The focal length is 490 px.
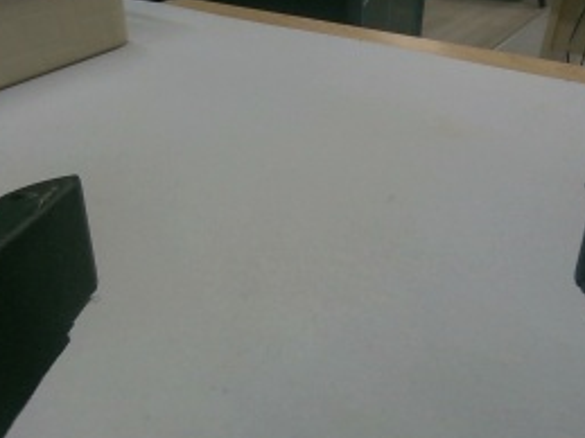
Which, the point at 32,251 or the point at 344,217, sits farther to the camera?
the point at 344,217

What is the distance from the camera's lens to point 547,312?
207 mm

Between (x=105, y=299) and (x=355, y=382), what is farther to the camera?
(x=105, y=299)

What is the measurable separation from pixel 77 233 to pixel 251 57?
1.419 feet

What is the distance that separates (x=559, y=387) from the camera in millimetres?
179

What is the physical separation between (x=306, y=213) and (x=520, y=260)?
11.1cm

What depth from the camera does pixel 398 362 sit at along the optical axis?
0.193m

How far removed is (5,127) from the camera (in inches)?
14.77

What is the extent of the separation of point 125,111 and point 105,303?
0.210 meters

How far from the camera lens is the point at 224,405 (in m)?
0.183

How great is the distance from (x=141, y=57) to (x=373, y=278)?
0.376 meters

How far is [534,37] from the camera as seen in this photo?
8.031 ft

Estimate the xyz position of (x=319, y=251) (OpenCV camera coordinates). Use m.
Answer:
(0.014, 0.016, 0.247)

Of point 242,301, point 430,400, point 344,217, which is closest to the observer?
point 430,400

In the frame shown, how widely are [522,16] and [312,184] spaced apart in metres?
2.996

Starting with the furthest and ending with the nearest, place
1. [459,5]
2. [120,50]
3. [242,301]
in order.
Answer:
1. [459,5]
2. [120,50]
3. [242,301]

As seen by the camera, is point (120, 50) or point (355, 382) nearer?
point (355, 382)

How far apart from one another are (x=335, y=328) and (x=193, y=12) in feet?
1.789

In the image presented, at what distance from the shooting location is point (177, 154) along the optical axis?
13.06 inches

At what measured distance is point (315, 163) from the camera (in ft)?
1.033

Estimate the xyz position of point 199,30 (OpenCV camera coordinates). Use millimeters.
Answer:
(-108, -220, 565)

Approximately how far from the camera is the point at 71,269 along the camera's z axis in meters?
0.079

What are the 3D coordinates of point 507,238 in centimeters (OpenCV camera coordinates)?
(10.9, 1.0, 24.7)
